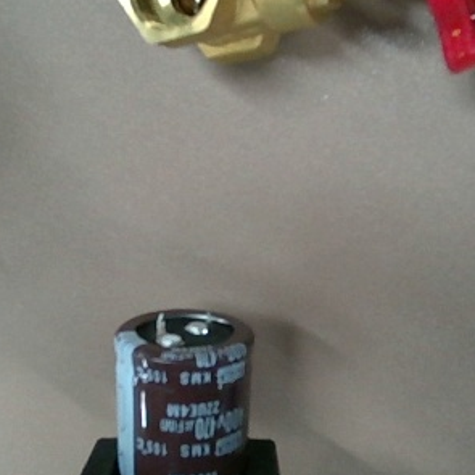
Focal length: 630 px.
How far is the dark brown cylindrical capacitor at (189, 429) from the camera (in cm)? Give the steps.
Actual size ≈ 2.9 cm
Opposite edges: (118, 429), (247, 429)
Apparent size = 247 − 118 = 129 px
Distance = focal length × actual size ÷ apparent size = 630 × 2.9 ÷ 129 = 14.2 cm
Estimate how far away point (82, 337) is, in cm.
18.9
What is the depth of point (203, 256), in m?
0.17
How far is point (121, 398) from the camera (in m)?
0.14
